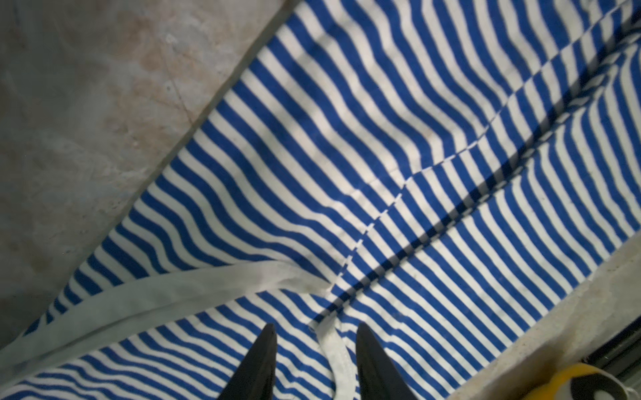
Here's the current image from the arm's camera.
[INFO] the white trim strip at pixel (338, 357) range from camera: 5.4 inches
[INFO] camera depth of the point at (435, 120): 3.9 inches
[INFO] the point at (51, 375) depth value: 4.6 inches
